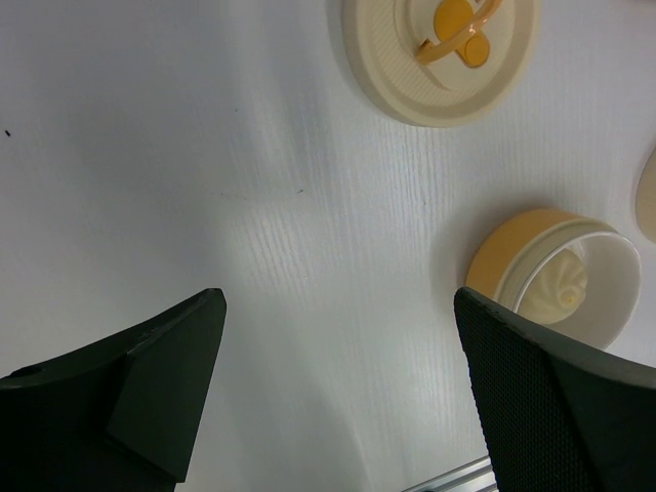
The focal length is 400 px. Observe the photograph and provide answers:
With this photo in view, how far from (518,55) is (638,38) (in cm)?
10.9

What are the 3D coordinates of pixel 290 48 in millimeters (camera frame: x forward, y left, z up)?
(216, 23, 108)

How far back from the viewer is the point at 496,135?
0.883 feet

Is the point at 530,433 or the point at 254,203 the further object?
the point at 254,203

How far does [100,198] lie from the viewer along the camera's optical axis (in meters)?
0.215

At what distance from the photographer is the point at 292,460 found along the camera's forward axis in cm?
31.7

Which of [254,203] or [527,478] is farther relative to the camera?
[254,203]

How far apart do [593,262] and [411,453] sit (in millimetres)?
220

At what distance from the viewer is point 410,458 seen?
0.355m

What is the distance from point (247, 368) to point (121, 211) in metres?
0.131

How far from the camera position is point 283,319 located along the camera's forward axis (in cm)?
27.1

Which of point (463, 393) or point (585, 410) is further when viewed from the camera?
point (463, 393)

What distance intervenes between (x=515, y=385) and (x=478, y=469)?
35.9 cm

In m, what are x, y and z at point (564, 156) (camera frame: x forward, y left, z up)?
(0.290, -0.169, 0.066)

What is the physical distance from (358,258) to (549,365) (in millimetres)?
193

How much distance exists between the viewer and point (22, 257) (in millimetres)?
214

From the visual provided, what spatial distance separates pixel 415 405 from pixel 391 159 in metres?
0.207

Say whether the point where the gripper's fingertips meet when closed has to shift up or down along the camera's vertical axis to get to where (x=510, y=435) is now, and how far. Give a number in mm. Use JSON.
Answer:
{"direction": "down", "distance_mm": 28}

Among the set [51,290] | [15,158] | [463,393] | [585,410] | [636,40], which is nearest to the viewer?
[585,410]

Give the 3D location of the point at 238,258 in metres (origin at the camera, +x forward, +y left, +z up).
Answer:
(0.248, 0.059, -0.007)

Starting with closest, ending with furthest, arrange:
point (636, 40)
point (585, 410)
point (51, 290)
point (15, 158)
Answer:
point (585, 410), point (15, 158), point (51, 290), point (636, 40)

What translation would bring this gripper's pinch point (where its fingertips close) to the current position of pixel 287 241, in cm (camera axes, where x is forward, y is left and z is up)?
(10.4, 3.0, 2.3)

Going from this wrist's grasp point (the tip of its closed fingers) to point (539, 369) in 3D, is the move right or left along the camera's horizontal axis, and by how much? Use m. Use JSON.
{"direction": "right", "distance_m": 0.043}

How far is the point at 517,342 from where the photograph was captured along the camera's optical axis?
0.096 metres

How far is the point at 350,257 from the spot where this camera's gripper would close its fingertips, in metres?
0.122

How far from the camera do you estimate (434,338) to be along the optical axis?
0.315 meters

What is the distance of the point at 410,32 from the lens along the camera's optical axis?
21.9 centimetres
